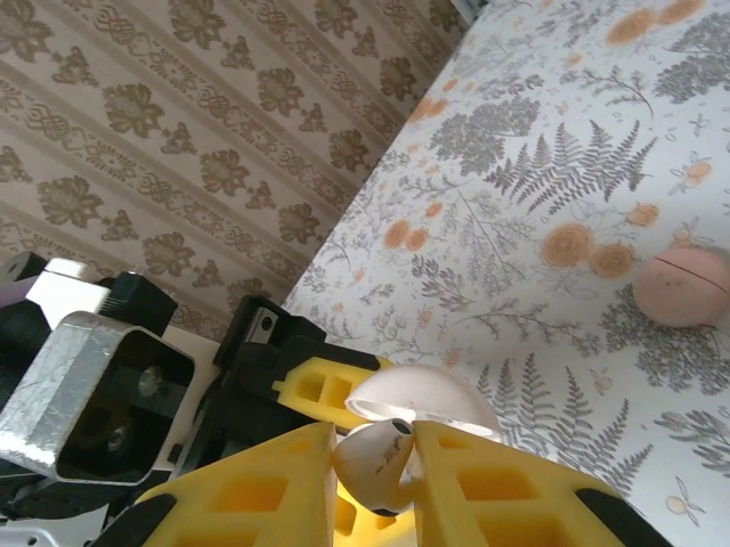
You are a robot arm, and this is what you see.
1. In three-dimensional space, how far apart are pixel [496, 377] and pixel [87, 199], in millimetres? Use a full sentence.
From pixel [496, 377] to pixel [87, 199] it is 543 millimeters.
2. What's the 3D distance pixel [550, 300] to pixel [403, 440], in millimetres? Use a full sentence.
The straight-line distance between pixel [550, 300] and pixel [403, 440] is 289 millimeters.
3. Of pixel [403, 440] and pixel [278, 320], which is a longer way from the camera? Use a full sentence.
Ranking pixel [403, 440] and pixel [278, 320] by depth, the farther comes out as pixel [278, 320].
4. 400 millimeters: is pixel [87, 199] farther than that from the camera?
Yes.
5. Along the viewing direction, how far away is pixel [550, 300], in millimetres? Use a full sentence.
Along the camera's viewing axis, pixel [550, 300] is 338 millimeters out.
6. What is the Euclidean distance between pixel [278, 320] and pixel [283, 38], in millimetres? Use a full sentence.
As the crow flies, pixel [278, 320] to pixel [283, 38] is 553 millimeters.
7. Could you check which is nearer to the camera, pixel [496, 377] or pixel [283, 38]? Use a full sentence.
Looking at pixel [496, 377] and pixel [283, 38], the camera sits closer to pixel [496, 377].
